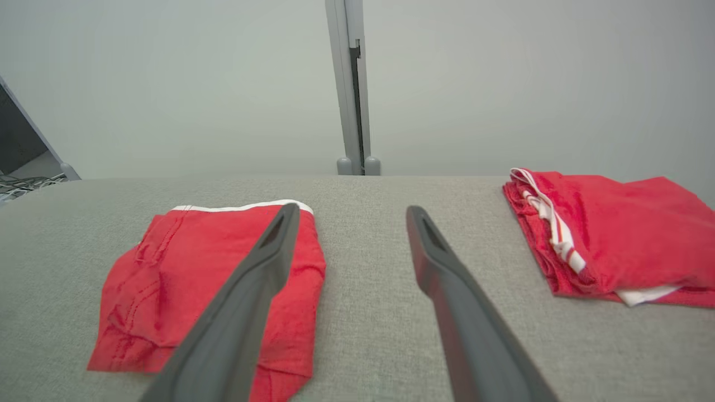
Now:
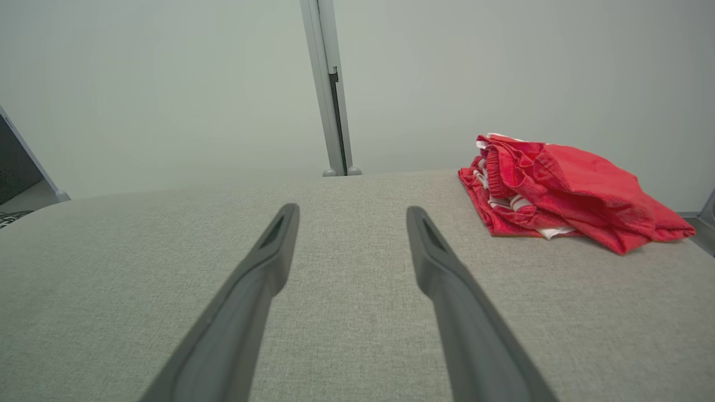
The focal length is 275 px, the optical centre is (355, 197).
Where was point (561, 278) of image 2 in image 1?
[647, 373]
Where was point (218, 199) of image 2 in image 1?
[213, 200]
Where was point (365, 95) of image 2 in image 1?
[390, 76]
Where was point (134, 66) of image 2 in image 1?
[132, 33]
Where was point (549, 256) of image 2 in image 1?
[630, 334]
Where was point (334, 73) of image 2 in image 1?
[356, 48]
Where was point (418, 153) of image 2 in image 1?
[447, 146]
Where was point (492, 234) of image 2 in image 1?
[554, 292]
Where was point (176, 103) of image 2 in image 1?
[177, 76]
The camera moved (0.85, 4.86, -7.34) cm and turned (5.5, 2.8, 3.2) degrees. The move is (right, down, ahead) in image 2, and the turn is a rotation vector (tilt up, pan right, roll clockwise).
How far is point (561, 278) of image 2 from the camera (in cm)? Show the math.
Same point in image 1: (647, 373)
Lens distortion: too large to triangulate
Depth by eye ≈ 23.6 cm
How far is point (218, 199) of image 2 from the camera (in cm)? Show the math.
Same point in image 1: (213, 200)
Lens distortion: small
Corrected for the turn = (213, 200) rotated by (-5.5, -2.8, -3.2) degrees = (196, 236)
Parallax in y = 236 - 199 = 37 px
Pixels from centre = 236 - 197 = 39 px
Depth = (focal length · move down - pixels from centre · move ahead) / parallax = (275 · 4.86 - 39 · (-7.34)) / 37 = (1336.5 - (-286.26)) / 37 = 1622.76 / 37 = 43.9 cm
